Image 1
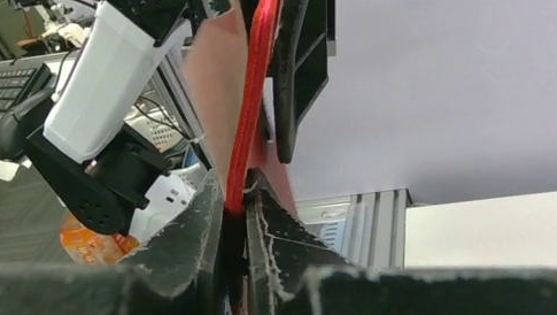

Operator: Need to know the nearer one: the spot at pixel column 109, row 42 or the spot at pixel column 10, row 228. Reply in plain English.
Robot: Looks like the spot at pixel column 109, row 42.
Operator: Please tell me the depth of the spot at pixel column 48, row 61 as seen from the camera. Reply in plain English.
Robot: Looks like 68 cm.
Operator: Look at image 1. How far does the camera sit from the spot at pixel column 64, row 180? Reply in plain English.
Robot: It's 46 cm away.
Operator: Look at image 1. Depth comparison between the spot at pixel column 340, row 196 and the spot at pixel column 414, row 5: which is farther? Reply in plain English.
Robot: The spot at pixel column 340, row 196 is further.
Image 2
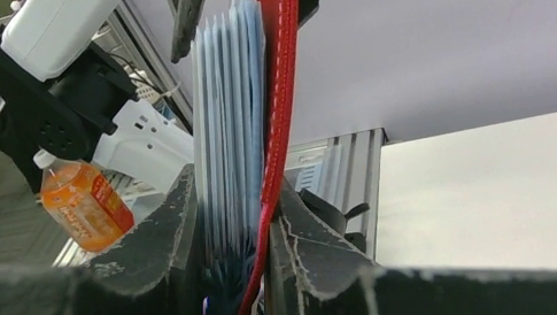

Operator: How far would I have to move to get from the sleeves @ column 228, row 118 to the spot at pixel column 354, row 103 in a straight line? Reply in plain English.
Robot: The distance is about 68 cm.
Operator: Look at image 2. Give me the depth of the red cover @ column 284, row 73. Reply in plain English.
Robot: The red cover @ column 284, row 73 sits about 11 cm away.
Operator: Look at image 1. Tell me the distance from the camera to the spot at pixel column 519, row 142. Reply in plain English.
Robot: Its depth is about 71 cm.
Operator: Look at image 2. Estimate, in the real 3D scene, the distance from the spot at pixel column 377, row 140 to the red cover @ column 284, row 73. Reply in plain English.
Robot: Roughly 68 cm in a straight line.
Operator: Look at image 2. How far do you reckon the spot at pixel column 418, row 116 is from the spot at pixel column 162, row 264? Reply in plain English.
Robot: They're about 73 cm apart.
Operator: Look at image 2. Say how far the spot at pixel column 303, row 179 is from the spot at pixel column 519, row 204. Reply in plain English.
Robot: 30 cm or so.
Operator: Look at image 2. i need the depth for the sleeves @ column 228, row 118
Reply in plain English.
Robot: 11 cm or so.
